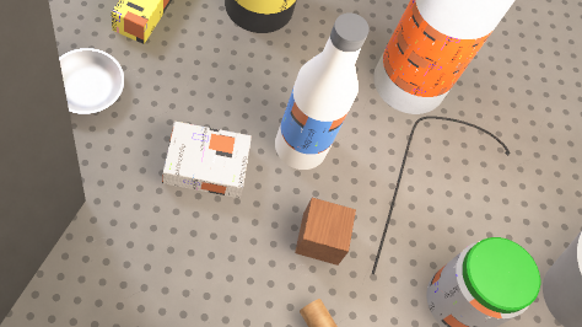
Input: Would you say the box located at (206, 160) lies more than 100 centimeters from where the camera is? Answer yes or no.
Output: No.
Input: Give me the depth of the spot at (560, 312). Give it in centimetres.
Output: About 78.3 centimeters.
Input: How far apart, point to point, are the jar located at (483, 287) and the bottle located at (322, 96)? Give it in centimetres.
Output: About 22.2 centimeters.
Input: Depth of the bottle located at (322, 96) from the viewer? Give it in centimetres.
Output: About 68.7 centimeters.
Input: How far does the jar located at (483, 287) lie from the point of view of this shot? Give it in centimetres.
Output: About 68.5 centimeters.
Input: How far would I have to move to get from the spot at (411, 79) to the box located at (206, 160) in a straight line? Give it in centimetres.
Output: About 24.4 centimeters.
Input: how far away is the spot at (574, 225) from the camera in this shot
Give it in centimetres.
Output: About 85.2 centimeters.
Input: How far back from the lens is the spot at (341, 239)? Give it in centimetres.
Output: About 74.4 centimeters.
